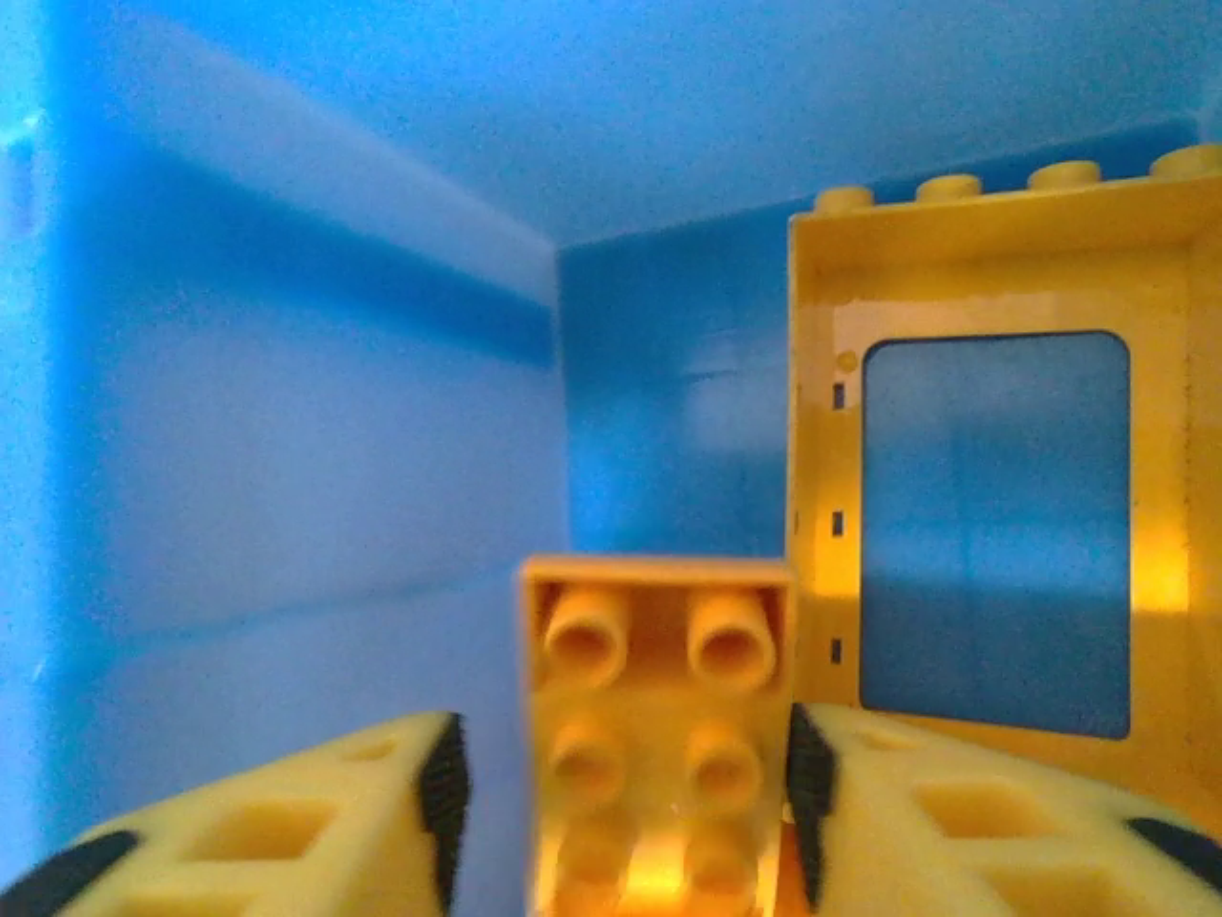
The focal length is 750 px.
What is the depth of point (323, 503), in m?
0.11
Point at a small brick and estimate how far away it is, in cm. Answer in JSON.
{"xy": [655, 746], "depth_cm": 8.9}
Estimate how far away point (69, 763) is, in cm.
7.8
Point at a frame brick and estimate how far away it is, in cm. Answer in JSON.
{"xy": [993, 268], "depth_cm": 13.3}
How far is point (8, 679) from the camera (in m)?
0.08
